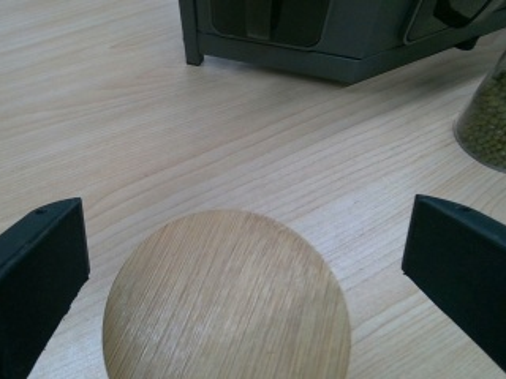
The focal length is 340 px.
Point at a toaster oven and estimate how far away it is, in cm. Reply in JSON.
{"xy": [348, 40], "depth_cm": 22.7}
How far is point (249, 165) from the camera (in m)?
0.215
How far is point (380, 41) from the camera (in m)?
0.230
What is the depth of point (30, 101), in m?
0.279
